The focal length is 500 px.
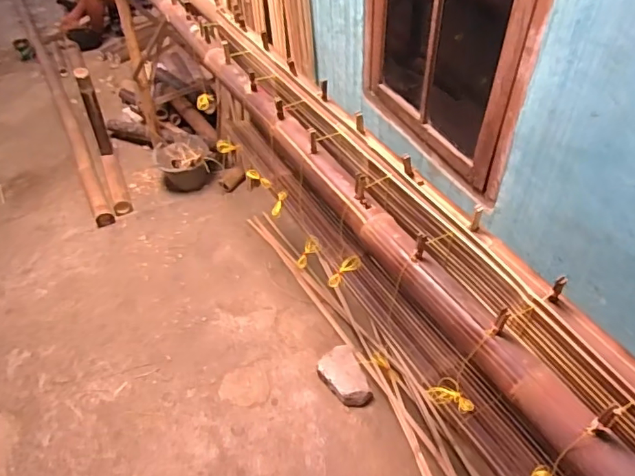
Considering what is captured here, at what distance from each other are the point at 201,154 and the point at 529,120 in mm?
1567

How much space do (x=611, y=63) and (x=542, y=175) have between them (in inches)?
11.30

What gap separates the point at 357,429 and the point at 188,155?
4.690 ft

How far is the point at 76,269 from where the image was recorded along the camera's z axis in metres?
2.162

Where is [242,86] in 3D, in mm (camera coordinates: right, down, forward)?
(-193, -386, 1313)

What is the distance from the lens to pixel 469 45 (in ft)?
5.668

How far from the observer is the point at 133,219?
2297mm

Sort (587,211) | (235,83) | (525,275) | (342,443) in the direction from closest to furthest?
(525,275)
(587,211)
(235,83)
(342,443)

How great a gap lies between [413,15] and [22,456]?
8.001ft

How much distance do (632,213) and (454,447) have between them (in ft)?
2.880

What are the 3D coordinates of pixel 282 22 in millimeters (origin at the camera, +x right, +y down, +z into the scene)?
(-136, -824, 1990)

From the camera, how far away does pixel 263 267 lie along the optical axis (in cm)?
206.1

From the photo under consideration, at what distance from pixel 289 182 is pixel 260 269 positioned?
61.6cm

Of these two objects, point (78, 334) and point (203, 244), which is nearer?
point (78, 334)

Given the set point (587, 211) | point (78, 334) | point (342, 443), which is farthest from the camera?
point (78, 334)

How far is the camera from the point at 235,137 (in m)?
1.748

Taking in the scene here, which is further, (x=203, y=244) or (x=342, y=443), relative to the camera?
(x=203, y=244)

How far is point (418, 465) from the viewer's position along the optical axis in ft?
4.803

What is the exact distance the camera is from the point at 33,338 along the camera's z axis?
6.122 ft

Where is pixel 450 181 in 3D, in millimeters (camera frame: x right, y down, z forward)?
(385, -164, 1476)

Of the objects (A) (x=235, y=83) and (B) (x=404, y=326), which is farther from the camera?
(A) (x=235, y=83)

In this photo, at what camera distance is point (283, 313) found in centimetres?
189.5

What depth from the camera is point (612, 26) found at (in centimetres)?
85.4
